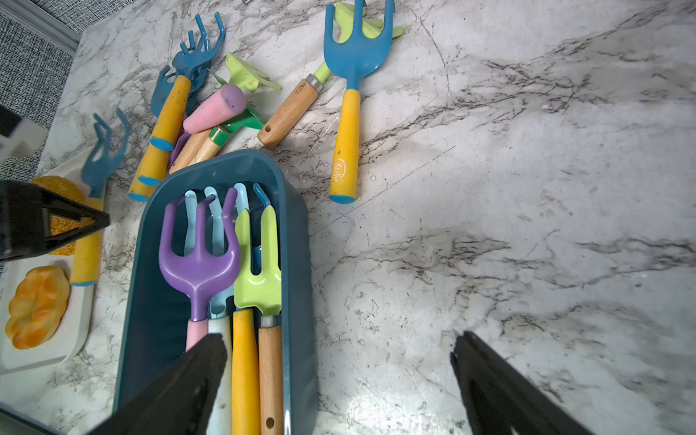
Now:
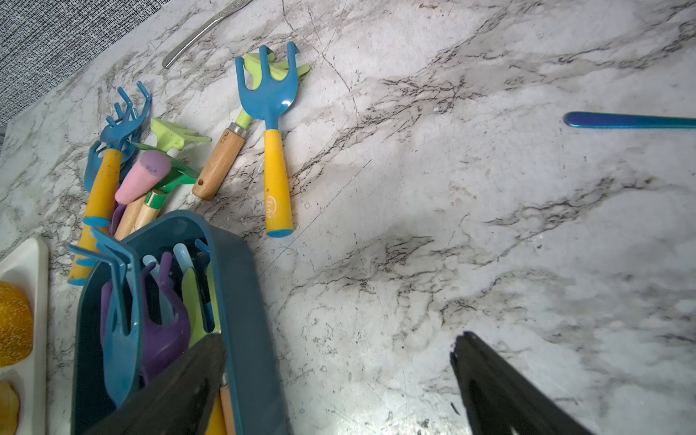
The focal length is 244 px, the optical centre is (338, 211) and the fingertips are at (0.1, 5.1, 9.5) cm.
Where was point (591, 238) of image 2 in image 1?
out of view
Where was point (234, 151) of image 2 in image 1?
[306, 105]
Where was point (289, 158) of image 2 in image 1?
[363, 124]
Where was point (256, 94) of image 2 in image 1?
[343, 48]
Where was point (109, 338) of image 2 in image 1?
[167, 256]
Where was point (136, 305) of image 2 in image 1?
[200, 232]
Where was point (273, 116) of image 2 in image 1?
[357, 76]
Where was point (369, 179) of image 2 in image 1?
[449, 166]
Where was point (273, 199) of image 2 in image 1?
[343, 162]
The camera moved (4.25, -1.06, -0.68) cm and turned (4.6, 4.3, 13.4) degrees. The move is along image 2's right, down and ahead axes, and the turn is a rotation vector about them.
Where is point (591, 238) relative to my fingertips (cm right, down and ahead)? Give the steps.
In image 1: out of view, so can't triangulate
Depth ≈ 16.6 cm
Right of the camera ≈ 17.3 cm
Down from the camera ≈ 1.7 cm
Offset = (right, down, depth) - fingertips = (17.3, 1.7, 16.6) - (0.1, 5.1, 9.5) = (17.2, -3.4, 7.1) cm
Would the fingertips close on that exact spot? no
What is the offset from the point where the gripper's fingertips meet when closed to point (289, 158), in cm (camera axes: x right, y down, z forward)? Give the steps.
In image 1: (363, 124)
Lens distortion: small
Without the rotation = (363, 124) rotated by (-4.6, -4.3, -13.4) degrees = (326, 144)
Disparity in x = 326 - 289 = 37 px
Pixels from centre = 326 - 338 = -12 px
Depth = (focal length × move right - pixels from centre × move ahead) / disparity = (244 × 4.25 - (-12) × (-0.68)) / 37 = (1037 - 8.16) / 37 = 1028.84 / 37 = 27.8 cm
Right of the camera ≈ -5.7 cm
Down from the camera ≈ -5.6 cm
Offset = (right, down, depth) - fingertips = (-5.7, -5.6, 27.8) - (0.1, 5.1, 9.5) = (-5.8, -10.7, 18.3) cm
Would the fingertips close on that exact spot? no
